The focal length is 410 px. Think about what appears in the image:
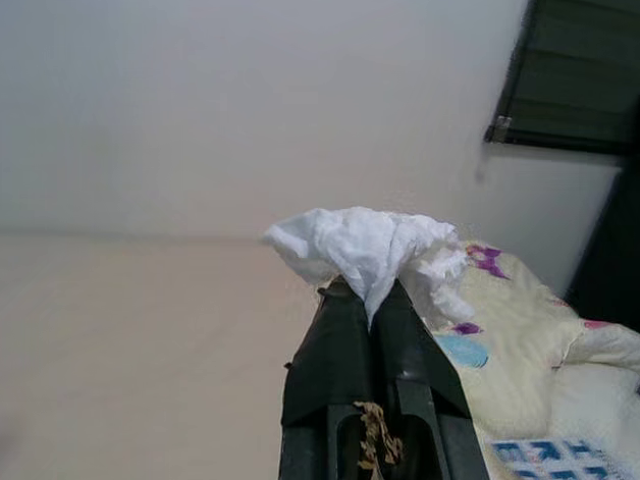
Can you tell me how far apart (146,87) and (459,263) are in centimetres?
91.6

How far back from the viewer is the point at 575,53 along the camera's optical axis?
1043mm

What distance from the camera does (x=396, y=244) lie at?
9.5 centimetres

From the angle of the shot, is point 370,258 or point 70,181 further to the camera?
point 70,181

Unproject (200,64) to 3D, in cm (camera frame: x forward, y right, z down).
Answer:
(87.5, -25.6, -37.5)

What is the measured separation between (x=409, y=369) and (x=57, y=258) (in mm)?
945

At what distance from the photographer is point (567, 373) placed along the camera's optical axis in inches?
27.39

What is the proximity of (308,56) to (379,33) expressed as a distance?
6.80 inches

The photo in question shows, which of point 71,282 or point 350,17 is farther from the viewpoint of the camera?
point 350,17

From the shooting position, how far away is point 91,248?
88.8 centimetres

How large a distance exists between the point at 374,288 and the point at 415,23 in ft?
3.330

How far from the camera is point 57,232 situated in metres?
0.919

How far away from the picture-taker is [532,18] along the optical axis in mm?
981

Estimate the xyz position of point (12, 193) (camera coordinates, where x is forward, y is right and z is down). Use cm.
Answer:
(89.7, -67.3, -10.3)

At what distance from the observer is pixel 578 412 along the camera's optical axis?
2.014ft

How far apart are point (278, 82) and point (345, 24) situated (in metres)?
0.194

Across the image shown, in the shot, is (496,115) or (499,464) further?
(496,115)

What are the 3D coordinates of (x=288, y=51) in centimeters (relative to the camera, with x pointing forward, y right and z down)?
(90.4, -6.9, -41.6)

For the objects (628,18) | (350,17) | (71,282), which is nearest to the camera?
(71,282)

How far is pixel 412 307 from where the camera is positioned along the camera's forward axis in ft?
0.265

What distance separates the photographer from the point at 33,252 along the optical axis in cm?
84.1

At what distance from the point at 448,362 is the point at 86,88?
98.9cm

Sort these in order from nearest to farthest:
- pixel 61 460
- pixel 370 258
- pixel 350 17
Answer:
pixel 370 258 < pixel 61 460 < pixel 350 17
